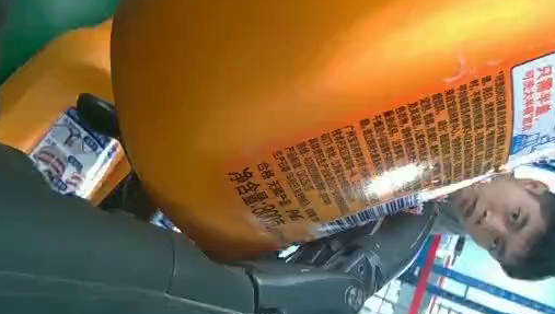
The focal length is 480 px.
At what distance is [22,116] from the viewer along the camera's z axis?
10.41 inches

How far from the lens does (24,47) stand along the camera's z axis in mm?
310

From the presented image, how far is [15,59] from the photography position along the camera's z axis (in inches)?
12.09

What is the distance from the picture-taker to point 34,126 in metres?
0.265

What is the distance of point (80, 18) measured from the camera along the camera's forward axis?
33.7cm

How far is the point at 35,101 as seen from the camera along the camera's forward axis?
27.0 cm

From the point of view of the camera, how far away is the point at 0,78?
0.990ft

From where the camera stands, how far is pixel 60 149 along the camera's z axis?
27.3cm
